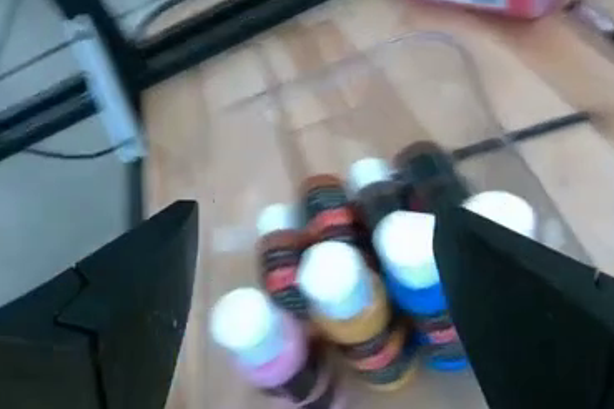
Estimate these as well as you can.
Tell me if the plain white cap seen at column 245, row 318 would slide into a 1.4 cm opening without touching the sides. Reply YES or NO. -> NO.
